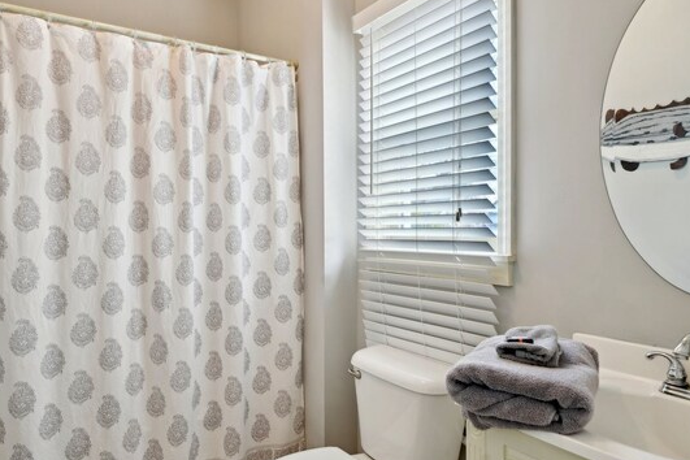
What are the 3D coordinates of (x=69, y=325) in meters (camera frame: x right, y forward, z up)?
(-0.97, 1.53, -0.34)

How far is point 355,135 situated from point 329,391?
1098mm

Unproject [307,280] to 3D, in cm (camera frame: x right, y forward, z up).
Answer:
(-17, 197, -22)

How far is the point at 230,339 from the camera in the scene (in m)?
1.83

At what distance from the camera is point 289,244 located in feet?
6.43

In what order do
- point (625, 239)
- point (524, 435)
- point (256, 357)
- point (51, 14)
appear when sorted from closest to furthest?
point (524, 435) → point (625, 239) → point (51, 14) → point (256, 357)

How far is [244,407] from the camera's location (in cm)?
186

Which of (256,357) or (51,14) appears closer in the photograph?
(51,14)

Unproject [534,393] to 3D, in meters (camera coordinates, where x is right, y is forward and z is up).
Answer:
(0.33, 0.78, -0.28)

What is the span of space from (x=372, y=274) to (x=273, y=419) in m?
0.76

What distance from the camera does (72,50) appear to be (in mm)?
1543

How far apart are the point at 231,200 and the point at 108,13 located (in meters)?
1.24

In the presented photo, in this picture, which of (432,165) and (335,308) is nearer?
(432,165)

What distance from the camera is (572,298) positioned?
1189 mm

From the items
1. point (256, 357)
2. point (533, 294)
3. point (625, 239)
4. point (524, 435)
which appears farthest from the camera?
point (256, 357)

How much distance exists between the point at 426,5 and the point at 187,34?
1446 mm

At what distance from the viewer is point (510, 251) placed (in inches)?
52.4

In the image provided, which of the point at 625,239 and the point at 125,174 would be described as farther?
the point at 125,174

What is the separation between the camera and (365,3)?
6.21 feet

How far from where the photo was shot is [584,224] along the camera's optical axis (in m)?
1.16

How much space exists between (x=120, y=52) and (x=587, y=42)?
154cm

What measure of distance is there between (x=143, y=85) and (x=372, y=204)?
1008 millimetres

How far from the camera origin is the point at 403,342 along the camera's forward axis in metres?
1.68
